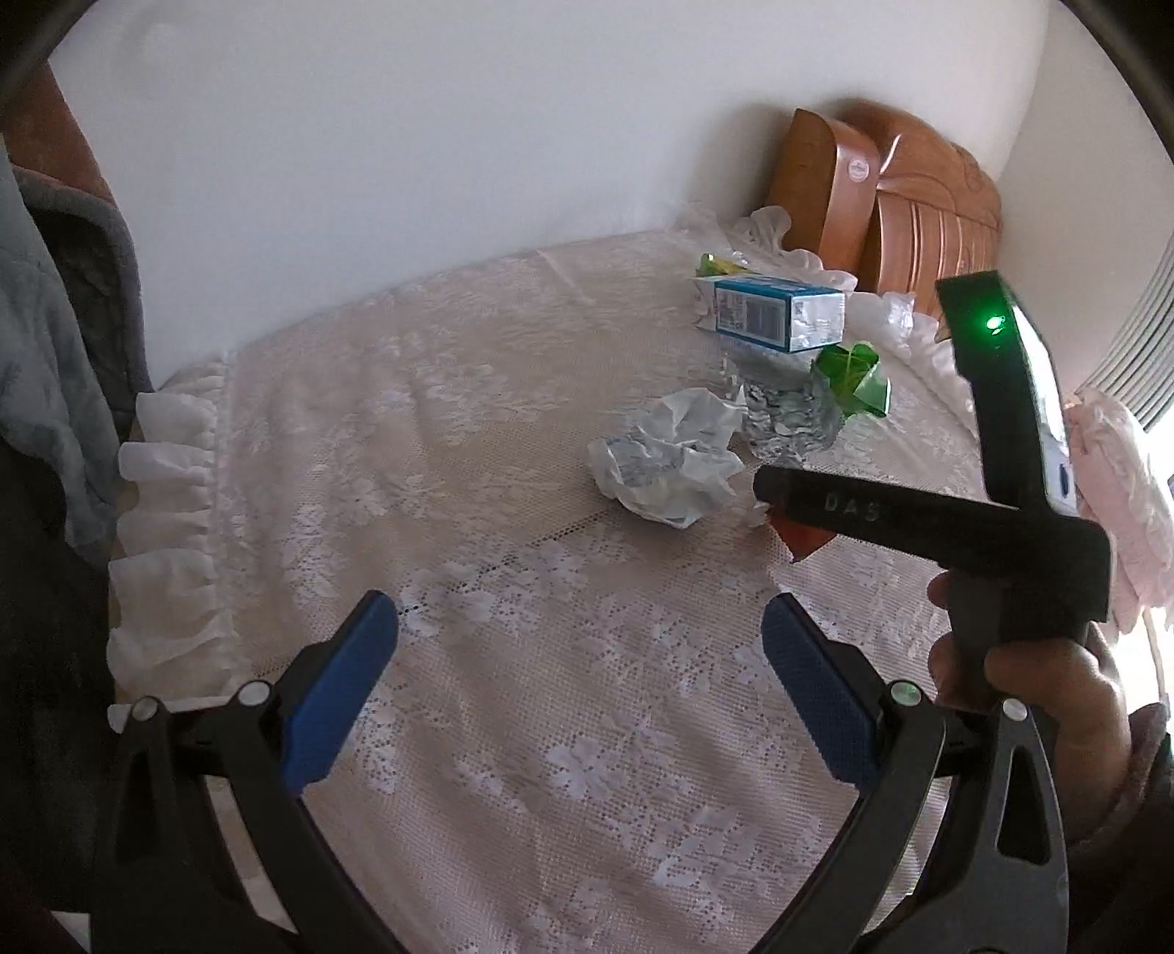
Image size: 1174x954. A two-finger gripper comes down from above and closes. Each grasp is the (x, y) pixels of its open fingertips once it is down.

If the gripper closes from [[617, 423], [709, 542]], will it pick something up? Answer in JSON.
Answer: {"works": true}

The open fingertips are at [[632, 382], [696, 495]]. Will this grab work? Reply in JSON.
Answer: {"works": false, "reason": "finger_hits_object"}

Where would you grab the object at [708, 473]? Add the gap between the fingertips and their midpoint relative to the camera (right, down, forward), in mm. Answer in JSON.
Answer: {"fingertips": [[613, 427], [741, 507]], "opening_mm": 82, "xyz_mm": [52, -6, 235]}

